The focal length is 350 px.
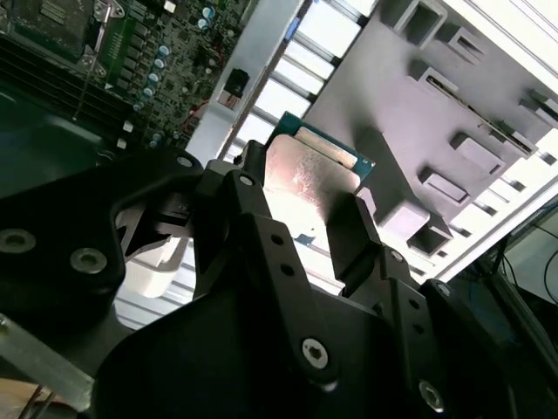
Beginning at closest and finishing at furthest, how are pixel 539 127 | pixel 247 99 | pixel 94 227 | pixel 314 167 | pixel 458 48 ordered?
pixel 94 227
pixel 314 167
pixel 247 99
pixel 458 48
pixel 539 127

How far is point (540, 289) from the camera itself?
1468 millimetres

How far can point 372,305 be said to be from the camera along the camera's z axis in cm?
10.3

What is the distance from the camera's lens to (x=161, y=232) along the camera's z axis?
0.11 metres

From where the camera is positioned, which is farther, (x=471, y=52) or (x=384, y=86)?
(x=384, y=86)

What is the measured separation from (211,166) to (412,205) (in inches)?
6.34

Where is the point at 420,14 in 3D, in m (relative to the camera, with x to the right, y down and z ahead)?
(0.114, -0.153, 0.273)

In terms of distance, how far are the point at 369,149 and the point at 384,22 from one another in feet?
0.36

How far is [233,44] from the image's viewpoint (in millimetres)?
294

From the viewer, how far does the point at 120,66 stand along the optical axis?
12.10 inches

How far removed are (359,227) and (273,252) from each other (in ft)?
0.21

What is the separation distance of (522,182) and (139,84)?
0.42 meters

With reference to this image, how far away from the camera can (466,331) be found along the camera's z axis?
0.10m

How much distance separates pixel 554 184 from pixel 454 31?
0.758 ft

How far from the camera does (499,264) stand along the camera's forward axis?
115.0 centimetres

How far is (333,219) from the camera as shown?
161 millimetres

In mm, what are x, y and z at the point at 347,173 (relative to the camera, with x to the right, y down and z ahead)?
(30, -14, 149)

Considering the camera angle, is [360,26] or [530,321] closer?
[360,26]

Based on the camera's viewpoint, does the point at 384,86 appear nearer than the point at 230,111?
No

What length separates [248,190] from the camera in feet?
0.35

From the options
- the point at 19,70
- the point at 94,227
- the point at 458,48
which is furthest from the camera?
the point at 19,70

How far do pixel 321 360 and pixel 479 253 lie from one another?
45.9 centimetres

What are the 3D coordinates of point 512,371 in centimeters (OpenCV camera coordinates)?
(6.1, 4.3, 8.9)
